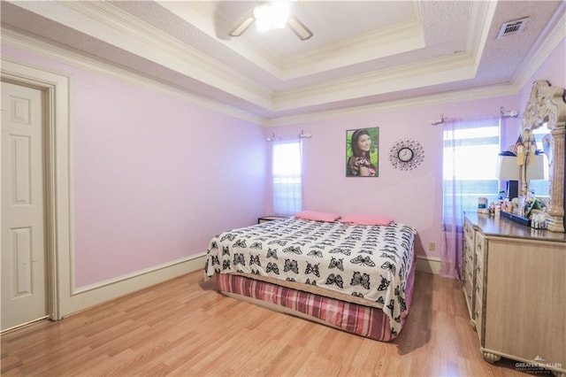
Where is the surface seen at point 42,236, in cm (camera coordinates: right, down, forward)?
(-213, 43, 231)

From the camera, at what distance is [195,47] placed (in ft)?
9.16

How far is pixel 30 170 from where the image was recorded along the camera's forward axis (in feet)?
7.34

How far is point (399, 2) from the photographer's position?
94.1 inches

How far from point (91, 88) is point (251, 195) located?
2.66 metres

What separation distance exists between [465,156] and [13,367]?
4.62 m

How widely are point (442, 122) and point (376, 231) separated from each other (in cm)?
170

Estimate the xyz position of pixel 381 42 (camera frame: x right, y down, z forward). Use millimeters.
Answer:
(1107, -1643, 2932)

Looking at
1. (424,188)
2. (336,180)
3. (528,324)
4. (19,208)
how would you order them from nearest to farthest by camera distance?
(528,324) → (19,208) → (424,188) → (336,180)

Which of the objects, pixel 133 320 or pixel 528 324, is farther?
pixel 133 320

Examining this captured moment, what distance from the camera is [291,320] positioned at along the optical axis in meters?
2.34

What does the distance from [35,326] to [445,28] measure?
4.47 metres

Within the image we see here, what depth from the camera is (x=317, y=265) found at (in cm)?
228

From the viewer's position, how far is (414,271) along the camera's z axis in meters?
3.21

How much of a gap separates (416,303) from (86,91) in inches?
151

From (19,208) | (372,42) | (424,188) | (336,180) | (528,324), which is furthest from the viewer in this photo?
(336,180)

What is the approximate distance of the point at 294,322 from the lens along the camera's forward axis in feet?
7.57

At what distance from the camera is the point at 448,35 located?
254cm

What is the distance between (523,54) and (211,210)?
387 centimetres

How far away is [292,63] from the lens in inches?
138

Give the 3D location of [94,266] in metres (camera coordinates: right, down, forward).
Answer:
(-1.84, 0.76, 2.55)

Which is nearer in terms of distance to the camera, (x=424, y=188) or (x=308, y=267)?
(x=308, y=267)

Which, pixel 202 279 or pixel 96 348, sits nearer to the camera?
pixel 96 348
